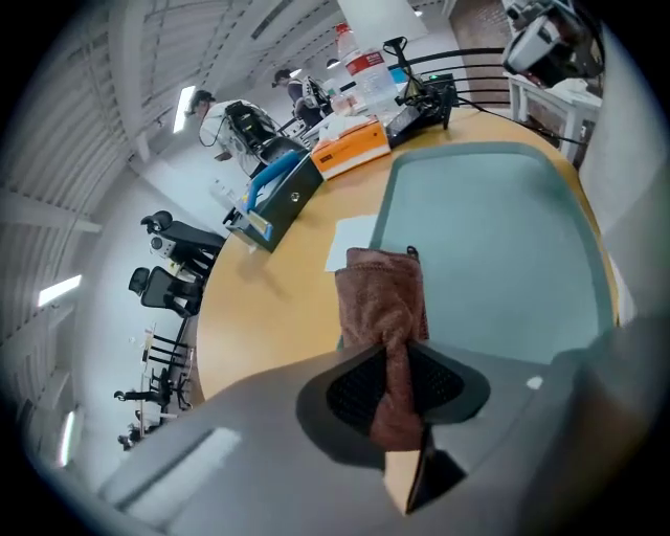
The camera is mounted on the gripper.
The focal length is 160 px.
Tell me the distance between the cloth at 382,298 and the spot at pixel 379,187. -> 194 millimetres
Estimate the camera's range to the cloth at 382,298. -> 125 millimetres
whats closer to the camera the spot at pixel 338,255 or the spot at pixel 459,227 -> the spot at pixel 459,227
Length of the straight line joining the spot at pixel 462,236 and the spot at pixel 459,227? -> 11 millimetres
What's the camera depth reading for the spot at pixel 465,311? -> 106 millimetres
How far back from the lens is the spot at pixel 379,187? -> 238 millimetres
